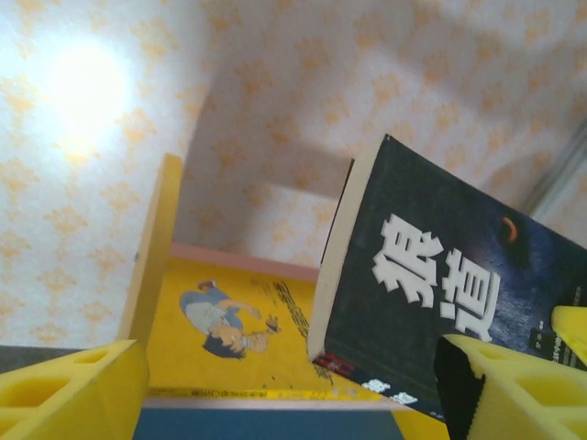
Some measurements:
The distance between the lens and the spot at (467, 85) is 63.7 cm.
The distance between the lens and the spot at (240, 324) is 32.4 cm.
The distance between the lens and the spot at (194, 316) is 31.0 cm.
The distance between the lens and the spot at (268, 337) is 32.4 cm.
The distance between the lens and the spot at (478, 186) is 76.8 cm.
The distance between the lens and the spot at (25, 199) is 53.6 cm.
